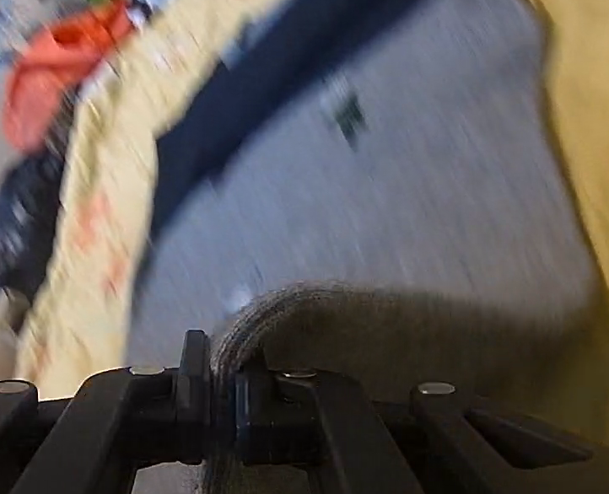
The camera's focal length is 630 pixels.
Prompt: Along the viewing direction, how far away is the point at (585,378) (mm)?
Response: around 190 millimeters

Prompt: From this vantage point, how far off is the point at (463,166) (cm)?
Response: around 27.3 centimeters

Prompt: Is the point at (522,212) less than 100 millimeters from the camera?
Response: no

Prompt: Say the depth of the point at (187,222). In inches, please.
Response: around 21.3 inches

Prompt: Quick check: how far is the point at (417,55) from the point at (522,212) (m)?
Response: around 0.134 meters

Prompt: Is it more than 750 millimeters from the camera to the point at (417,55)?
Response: no

